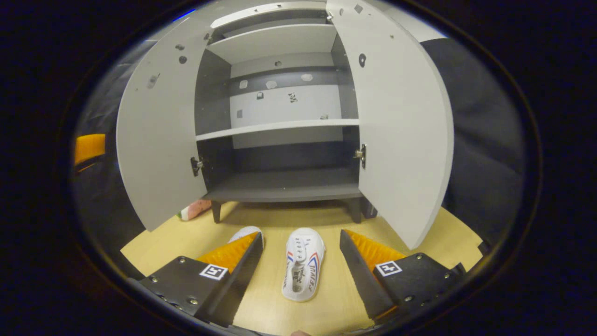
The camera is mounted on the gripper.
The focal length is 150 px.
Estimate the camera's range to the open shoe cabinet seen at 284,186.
Roughly 44.4 centimeters.

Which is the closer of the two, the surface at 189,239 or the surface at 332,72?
The surface at 189,239 is in front.

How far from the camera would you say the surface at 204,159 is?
About 41.8 centimeters.

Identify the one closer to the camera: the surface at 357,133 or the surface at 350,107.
It looks like the surface at 357,133 is nearer.

